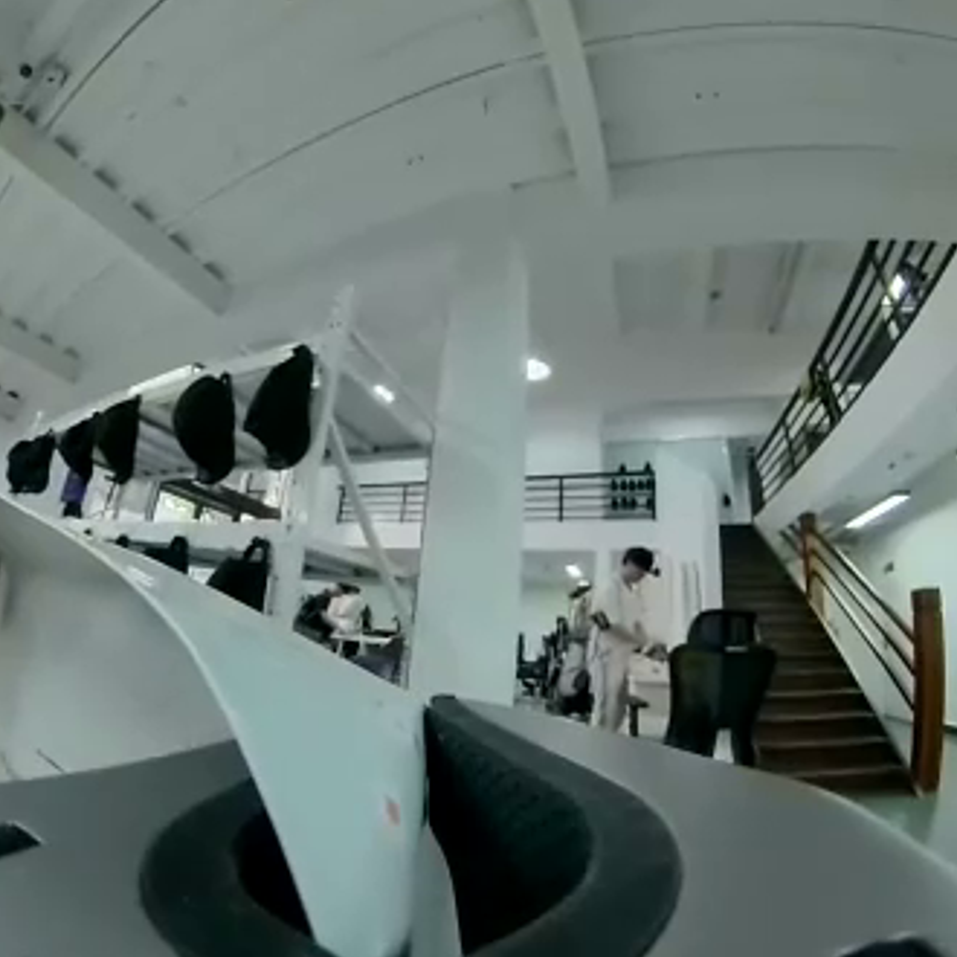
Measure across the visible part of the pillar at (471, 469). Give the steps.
Actual span ≈ 25.8 cm
Edges: (431, 466), (524, 474)
Span in the image = √((524 − 431)² + (474 − 466)²) = 93 px
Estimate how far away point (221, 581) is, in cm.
70.4
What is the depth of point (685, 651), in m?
1.582
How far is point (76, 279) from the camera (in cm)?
202.9
